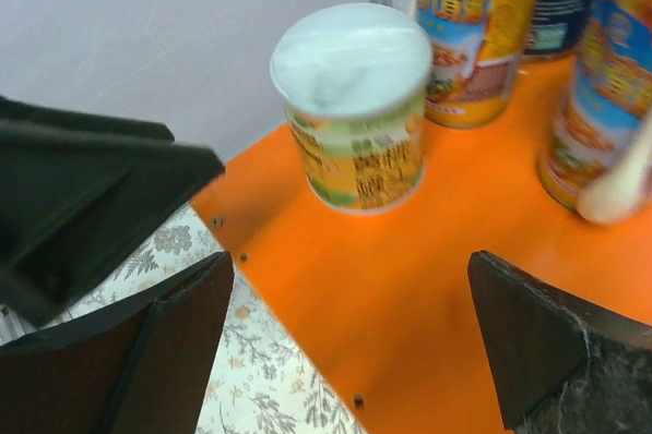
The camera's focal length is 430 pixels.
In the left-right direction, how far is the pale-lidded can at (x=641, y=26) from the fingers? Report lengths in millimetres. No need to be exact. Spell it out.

one hundred millimetres right

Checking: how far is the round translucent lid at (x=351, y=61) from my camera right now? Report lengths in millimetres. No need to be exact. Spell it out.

one hundred ninety millimetres

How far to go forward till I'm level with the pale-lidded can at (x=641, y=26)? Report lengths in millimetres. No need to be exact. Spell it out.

sixty millimetres

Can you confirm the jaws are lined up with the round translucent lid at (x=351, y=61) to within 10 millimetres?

no

